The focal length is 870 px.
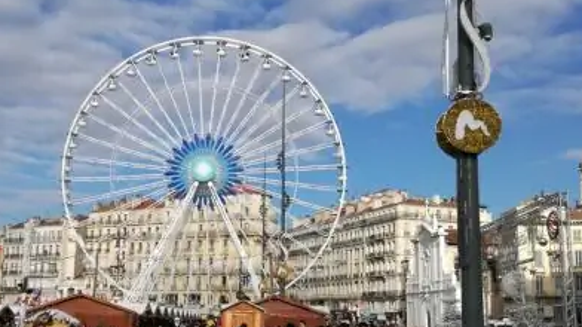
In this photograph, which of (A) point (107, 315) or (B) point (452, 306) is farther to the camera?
(B) point (452, 306)

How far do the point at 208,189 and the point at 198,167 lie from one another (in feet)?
4.12

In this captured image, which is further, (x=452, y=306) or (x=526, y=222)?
(x=452, y=306)

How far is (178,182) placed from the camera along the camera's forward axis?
44196mm

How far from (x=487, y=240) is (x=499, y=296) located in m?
5.35

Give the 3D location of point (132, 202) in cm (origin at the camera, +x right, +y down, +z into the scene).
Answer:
(-891, 222, 4871)

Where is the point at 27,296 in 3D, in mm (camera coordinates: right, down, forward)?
(-17480, 8824, 56774)

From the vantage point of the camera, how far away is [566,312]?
32792 millimetres

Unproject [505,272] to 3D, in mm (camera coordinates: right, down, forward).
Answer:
(11324, 5786, 47070)

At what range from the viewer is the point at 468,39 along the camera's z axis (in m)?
16.6

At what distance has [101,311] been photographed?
32064 millimetres

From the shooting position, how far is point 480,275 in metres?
15.8

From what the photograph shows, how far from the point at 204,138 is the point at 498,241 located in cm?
1802

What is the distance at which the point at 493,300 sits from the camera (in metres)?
58.0

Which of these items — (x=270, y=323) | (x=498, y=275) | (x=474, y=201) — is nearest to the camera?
(x=474, y=201)

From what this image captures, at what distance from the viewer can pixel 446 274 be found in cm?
7399

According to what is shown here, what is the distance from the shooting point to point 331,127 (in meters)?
44.4

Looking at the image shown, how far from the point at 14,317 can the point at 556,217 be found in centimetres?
2857

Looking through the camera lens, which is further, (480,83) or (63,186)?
(63,186)

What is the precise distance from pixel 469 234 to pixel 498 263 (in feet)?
113

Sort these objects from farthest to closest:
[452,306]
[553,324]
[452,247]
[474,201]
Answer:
[452,247]
[452,306]
[553,324]
[474,201]

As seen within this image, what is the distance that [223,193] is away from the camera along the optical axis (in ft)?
146

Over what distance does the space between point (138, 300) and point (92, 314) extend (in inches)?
569
